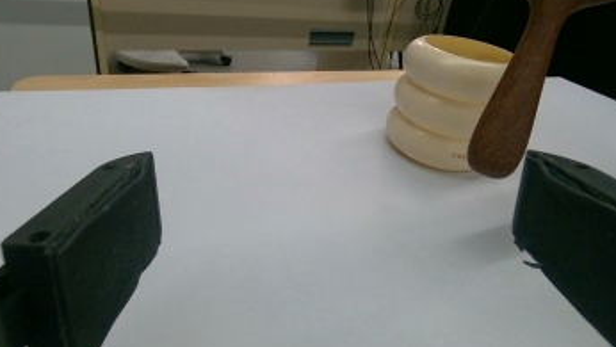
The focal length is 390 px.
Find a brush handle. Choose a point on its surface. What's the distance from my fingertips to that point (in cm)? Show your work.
Where the fingertips would meet: pixel (327, 170), depth ≈ 11.4 cm
Brush handle: pixel (499, 139), depth ≈ 22.3 cm
Ahead = object depth − fingertip depth = 22.3 − 11.4 = 10.9 cm
Right of the fingertips ≈ 10.9 cm
Down from the fingertips ≈ -1.0 cm
Total distance = √(ahead² + right² + down²) = √(10.9² + 10.9² + (-1.0)²) = 15.4 cm
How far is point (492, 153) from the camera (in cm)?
22.5
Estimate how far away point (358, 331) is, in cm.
19.4
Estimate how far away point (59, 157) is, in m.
0.288
